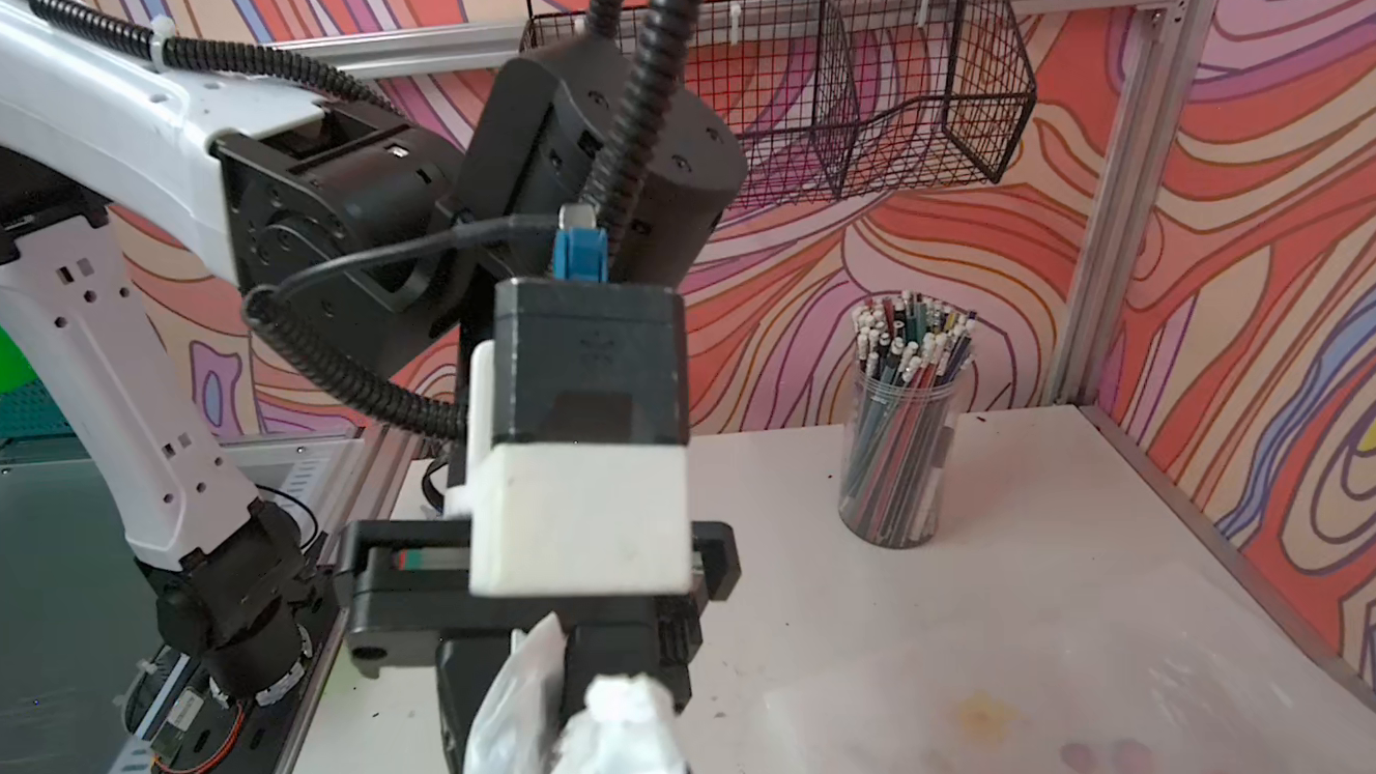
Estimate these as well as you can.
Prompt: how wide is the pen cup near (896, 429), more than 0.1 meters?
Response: no

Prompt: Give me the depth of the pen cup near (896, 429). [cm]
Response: ~53.9 centimeters

